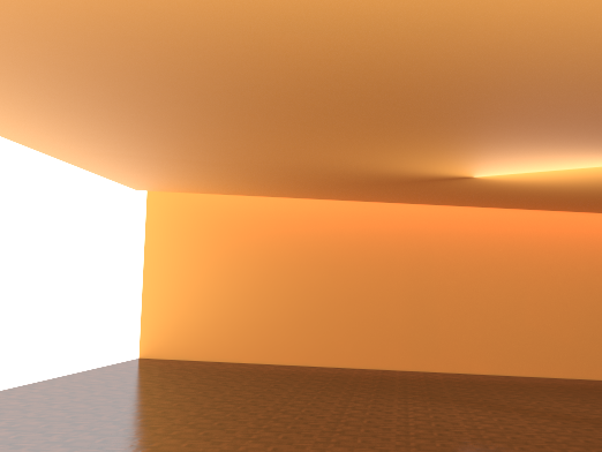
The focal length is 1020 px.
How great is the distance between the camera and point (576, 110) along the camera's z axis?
484 cm

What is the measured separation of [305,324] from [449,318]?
4.96 feet

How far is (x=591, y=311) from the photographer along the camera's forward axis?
34.2 ft

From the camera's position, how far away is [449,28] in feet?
11.6

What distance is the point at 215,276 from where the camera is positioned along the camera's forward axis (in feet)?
35.6

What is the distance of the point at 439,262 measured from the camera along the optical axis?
34.9ft

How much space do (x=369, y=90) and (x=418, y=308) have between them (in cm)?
615

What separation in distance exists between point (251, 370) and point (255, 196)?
199 centimetres

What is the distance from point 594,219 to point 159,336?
4717 millimetres

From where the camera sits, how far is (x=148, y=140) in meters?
6.84

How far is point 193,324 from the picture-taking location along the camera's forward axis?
1085 cm

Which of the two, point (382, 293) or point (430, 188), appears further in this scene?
point (382, 293)

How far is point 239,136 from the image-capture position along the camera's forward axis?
642 centimetres

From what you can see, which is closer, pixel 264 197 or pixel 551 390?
pixel 551 390

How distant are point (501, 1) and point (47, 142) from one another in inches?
185

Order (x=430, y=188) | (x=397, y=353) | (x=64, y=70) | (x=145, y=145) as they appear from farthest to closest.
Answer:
1. (x=397, y=353)
2. (x=430, y=188)
3. (x=145, y=145)
4. (x=64, y=70)

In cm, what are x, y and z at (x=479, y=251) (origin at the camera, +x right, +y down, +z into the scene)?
(186, 27, 1060)

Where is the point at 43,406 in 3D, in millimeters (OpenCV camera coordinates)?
(-1571, 1111, 6413)

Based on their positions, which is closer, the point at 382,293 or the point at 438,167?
the point at 438,167

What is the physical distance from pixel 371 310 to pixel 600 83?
6.62m

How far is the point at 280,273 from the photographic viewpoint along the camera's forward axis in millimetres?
10791

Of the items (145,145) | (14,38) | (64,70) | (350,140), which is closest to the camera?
(14,38)

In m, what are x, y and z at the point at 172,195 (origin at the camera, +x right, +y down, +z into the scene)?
(-1.33, -0.31, 10.96)
